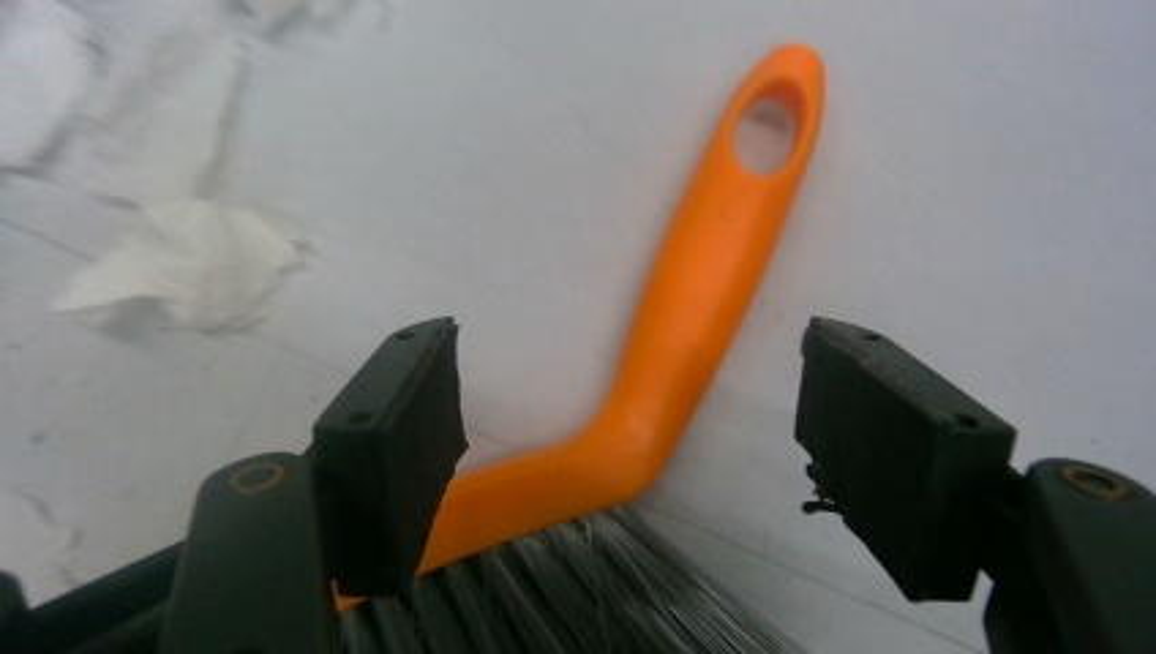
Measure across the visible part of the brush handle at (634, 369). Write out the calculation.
Physical size: about 11.9 cm
Edge pixels: (512, 537), (822, 112)
Size in the image = sqrt((822 - 512)^2 + (537 - 112)^2) = 526 px
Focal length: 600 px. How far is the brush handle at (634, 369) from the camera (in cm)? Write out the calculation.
Depth = focal length * physical size / size in the image = 600 * 11.9 / 526 = 13.6 cm
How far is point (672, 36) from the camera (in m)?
0.156
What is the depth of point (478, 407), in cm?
14.7
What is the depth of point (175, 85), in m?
0.160
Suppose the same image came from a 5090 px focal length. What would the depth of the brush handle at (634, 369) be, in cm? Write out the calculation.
Depth = focal length * physical size / size in the image = 5090 * 11.9 / 526 = 115.2 cm
